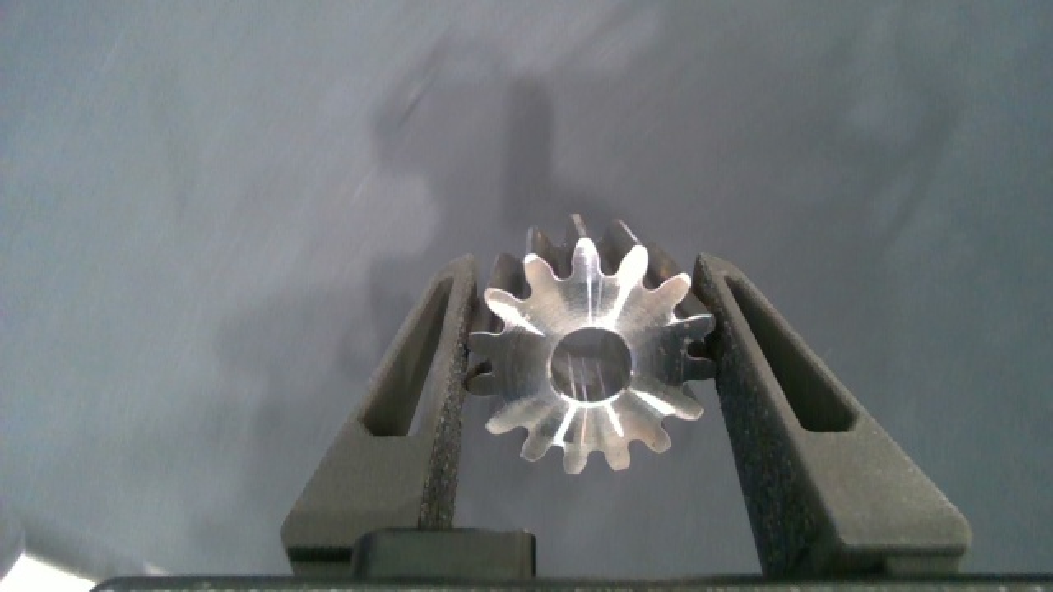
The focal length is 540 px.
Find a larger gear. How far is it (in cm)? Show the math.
Position in the image: (594, 344)
Edges: (563, 448), (629, 233)
Apparent size = √((629 - 563)² + (448 - 233)²) = 225 px
True size ≈ 4.4 cm
Distance = focal length · true size / apparent size = 540 · 4.4 / 225 = 10.6 cm
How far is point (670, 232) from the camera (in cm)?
20.8
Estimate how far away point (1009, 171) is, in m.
0.21
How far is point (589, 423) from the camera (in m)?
0.10
